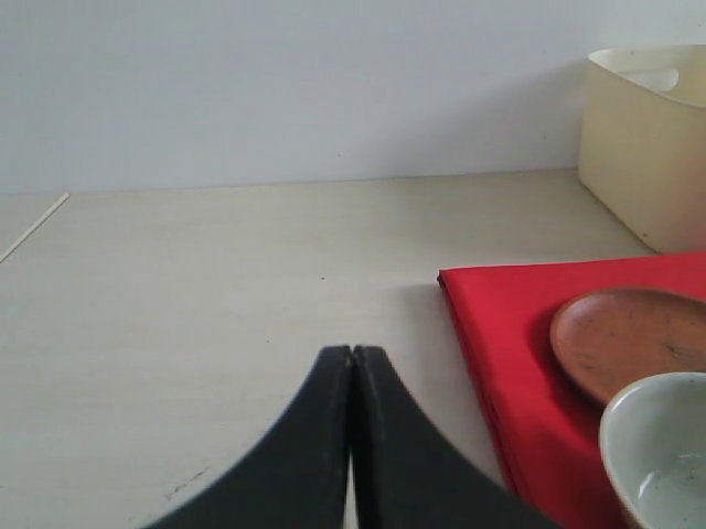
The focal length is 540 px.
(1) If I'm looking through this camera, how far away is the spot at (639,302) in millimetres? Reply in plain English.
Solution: Seen from the camera, the spot at (639,302) lies at a depth of 390 millimeters.
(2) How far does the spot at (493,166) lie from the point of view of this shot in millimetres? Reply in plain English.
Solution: From the lens, the spot at (493,166) is about 678 millimeters away.
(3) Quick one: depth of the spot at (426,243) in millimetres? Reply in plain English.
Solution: From the lens, the spot at (426,243) is about 541 millimeters away.
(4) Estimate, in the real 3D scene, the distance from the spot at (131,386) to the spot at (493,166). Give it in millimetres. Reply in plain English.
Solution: The direct distance between the spot at (131,386) and the spot at (493,166) works out to 484 millimeters.
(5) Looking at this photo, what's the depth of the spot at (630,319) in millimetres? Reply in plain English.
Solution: The distance between the lens and the spot at (630,319) is 381 millimeters.
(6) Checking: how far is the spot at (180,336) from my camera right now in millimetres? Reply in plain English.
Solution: Along the camera's viewing axis, the spot at (180,336) is 429 millimeters out.
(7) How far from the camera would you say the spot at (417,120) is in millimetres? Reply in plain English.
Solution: The distance from the camera to the spot at (417,120) is 644 millimeters.
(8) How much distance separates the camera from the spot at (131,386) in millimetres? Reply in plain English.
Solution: Along the camera's viewing axis, the spot at (131,386) is 384 millimeters out.
